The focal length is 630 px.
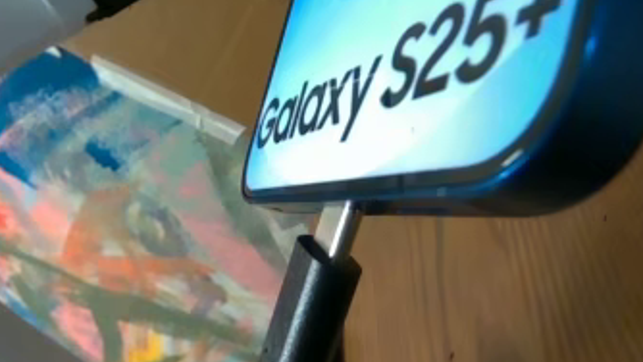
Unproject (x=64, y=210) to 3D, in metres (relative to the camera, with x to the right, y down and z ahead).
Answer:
(-0.443, 0.050, 1.033)

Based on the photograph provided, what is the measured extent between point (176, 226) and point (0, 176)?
0.30 metres

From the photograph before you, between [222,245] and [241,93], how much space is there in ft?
1.06

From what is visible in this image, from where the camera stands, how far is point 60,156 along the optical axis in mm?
964

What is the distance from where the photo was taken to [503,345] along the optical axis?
40.6 centimetres

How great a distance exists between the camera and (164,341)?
1.23 meters

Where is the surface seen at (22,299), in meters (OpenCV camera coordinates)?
(-0.592, 0.233, 1.161)

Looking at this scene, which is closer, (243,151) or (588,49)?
(588,49)

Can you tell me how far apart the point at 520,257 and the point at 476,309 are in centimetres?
4.7

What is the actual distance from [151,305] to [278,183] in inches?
44.58

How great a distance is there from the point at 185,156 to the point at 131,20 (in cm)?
24.0

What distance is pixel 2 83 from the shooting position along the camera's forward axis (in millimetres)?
881

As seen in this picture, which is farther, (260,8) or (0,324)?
(260,8)

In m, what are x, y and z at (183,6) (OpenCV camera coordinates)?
(-0.175, -0.219, 0.790)

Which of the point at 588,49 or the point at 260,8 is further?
the point at 260,8

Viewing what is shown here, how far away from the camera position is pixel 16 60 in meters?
0.25

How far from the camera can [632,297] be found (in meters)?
0.34

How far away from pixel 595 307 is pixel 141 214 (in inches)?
32.10

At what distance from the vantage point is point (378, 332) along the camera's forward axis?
0.54 meters

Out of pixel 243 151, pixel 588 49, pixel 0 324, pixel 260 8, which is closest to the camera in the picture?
pixel 588 49

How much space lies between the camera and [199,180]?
0.99 m

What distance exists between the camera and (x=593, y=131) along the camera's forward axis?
0.187 feet

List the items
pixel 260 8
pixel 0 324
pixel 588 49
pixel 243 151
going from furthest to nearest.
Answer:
pixel 243 151
pixel 260 8
pixel 0 324
pixel 588 49
